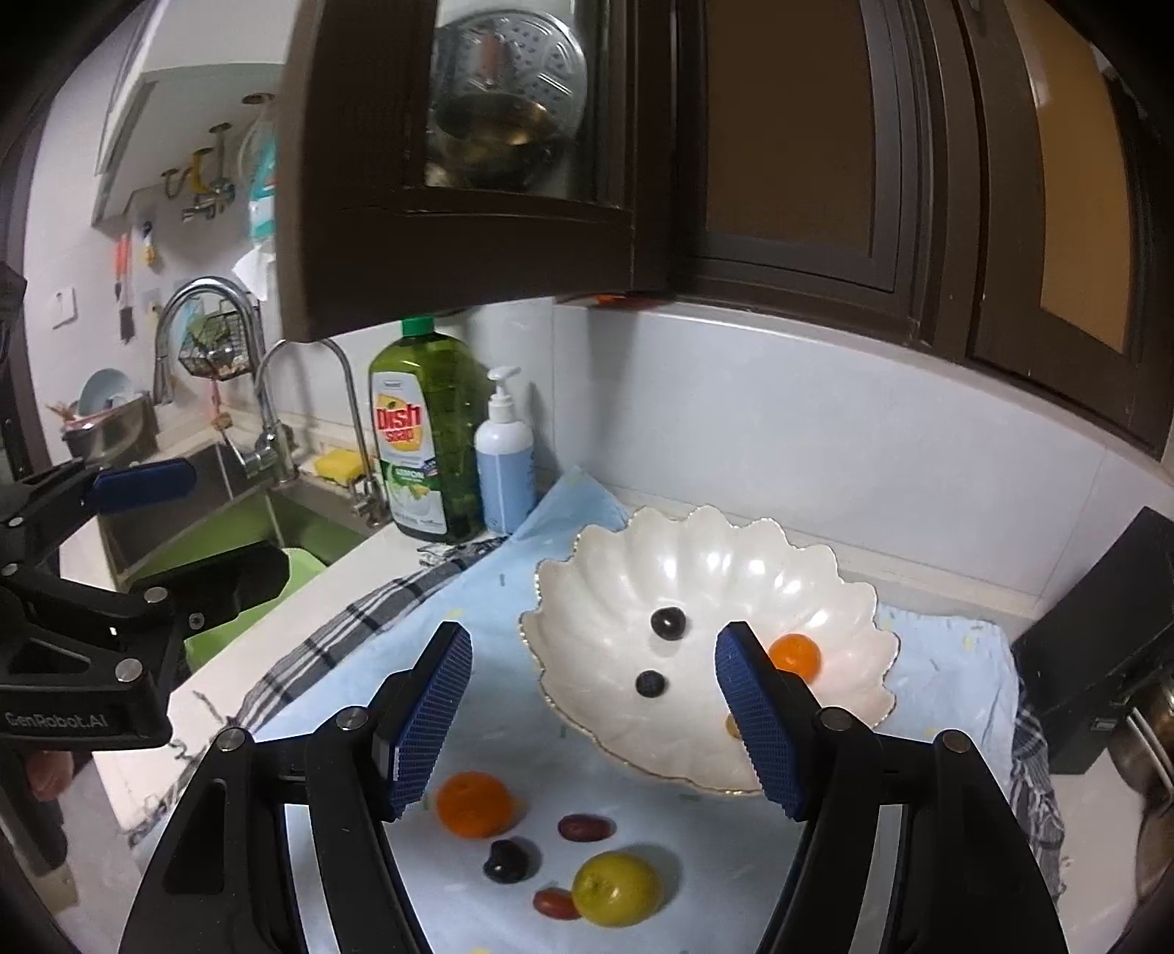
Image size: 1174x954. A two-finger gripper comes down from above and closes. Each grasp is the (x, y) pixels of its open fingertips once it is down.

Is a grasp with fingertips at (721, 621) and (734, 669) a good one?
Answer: No

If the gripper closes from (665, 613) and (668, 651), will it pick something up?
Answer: Yes

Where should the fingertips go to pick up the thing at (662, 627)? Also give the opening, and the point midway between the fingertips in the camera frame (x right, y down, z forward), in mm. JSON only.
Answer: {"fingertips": [[626, 632], [707, 637]], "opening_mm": 68, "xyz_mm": [61, 108, 362]}

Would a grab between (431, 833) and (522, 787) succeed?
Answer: Yes

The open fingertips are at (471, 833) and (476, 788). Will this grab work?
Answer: No

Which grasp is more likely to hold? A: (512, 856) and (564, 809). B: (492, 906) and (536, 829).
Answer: B

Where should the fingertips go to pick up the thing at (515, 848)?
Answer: [[473, 884], [540, 846]]

